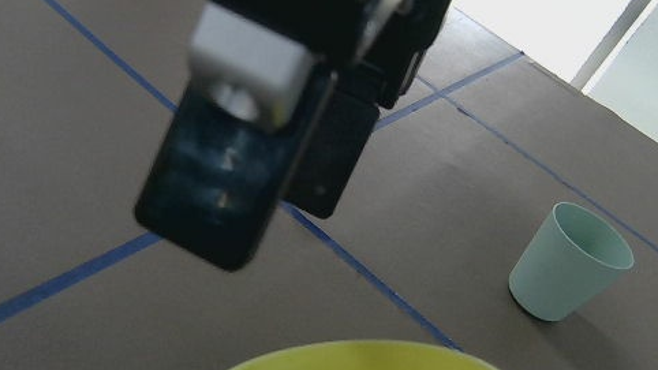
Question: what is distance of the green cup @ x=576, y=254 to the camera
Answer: about 50 cm

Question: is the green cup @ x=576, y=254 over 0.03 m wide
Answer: yes

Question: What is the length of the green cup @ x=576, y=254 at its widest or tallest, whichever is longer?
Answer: about 10 cm

